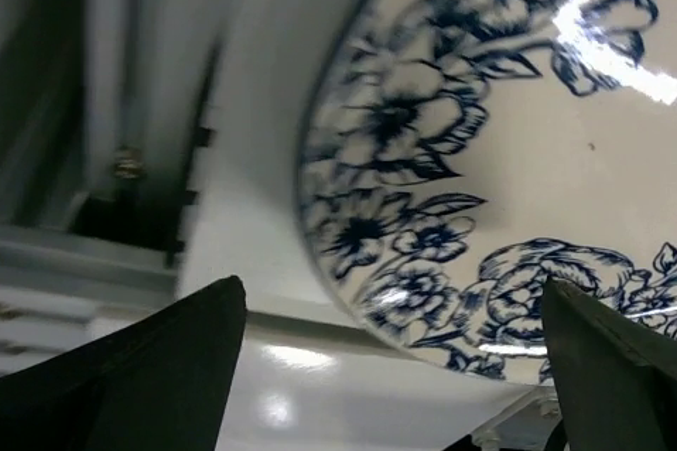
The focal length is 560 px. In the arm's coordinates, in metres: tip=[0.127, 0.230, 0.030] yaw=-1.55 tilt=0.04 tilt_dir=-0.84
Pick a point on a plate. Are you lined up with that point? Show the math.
Plate: at (591, 86)
Going straight down, the gripper lands at: (391, 248)
Gap right in the image ≈ 0.048 m
Gap up in the image ≈ 0.048 m
Image right, in the arm's axes = (cos(yaw), sin(yaw)) = (cos(-1.55), sin(-1.55)) = (0.021, -1.000)
Image up, in the arm's axes = (-sin(yaw), cos(yaw)) = (1.000, 0.021)
Move = gap right × image right + gap up × image up = 0.048 × (0.021, -1.000) + 0.048 × (1.000, 0.021) = (0.049, -0.047) m
New position = tip + move = (0.127, 0.230) + (0.049, -0.047) = (0.176, 0.183) m
Distance to move = √(0.049² + (-0.047)²) = 0.068 m
Lined up (within 0.02 m)? 0.068 ≥ 0.02, so no
